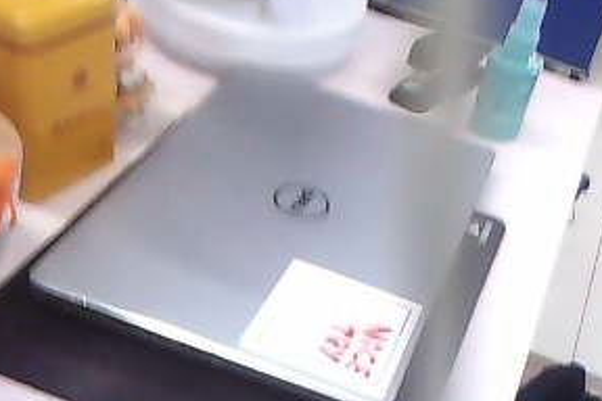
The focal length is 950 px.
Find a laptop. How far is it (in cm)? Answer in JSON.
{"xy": [283, 237], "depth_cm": 64.2}
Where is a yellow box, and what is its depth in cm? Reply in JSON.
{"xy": [36, 21], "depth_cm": 57.2}
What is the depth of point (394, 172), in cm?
72.8
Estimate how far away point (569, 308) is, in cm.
197.4
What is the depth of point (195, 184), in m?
0.66
